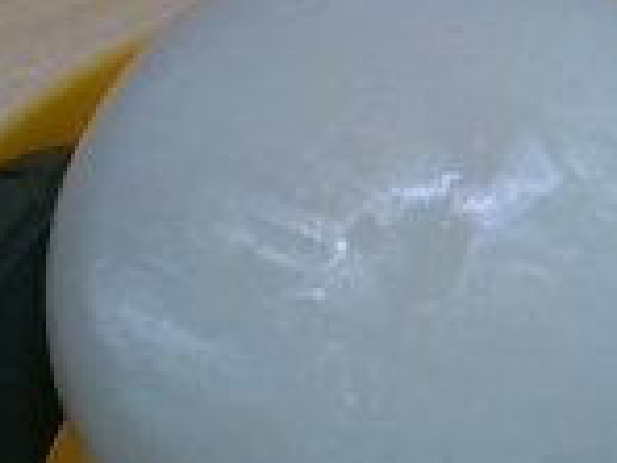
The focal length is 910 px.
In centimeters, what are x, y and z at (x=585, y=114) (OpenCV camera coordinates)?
(2.2, -1.0, 7.3)

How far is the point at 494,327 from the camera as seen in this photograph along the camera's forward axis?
6.7 cm

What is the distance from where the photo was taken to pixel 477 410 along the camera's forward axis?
6.6 cm

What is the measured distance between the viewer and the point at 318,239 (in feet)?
0.227

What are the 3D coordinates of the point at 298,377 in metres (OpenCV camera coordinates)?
(-0.001, 0.010, 0.067)

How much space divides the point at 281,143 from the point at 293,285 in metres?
0.011

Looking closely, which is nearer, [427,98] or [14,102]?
[427,98]

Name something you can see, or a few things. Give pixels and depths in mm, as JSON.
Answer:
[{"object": "white ball", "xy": [427, 281], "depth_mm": 68}]

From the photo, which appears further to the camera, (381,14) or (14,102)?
(14,102)

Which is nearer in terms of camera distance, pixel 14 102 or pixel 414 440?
pixel 414 440

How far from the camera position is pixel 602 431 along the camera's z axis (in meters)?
0.067

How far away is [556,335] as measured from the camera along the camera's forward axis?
6.7cm

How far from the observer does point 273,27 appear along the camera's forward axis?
0.250 ft

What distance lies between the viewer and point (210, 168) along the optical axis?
0.235ft

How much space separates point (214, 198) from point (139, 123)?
0.010 meters

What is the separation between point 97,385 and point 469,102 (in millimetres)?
37

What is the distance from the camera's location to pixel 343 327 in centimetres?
6.7
